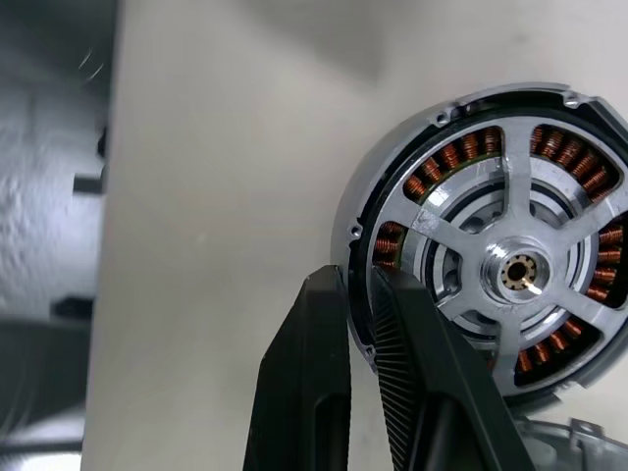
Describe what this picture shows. A black two-fingered gripper reaches toward a round, silver spoked motor part with copper windings on a pale surface, with another metal part partly in view at the lower right.
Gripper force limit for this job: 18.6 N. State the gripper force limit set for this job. The gripper force limit is 18.6 N.
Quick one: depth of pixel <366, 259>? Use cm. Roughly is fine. 11 cm
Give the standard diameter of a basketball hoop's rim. 18 inches (about 46 cm)
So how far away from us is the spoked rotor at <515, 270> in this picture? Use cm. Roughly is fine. 10 cm
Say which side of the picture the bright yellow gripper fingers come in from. The gripper fingers are black, not yellow, and they come in from the bottom.
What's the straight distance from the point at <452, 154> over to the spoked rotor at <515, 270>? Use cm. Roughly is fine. 4 cm
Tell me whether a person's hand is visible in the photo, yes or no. No, there is no person's hand in view.
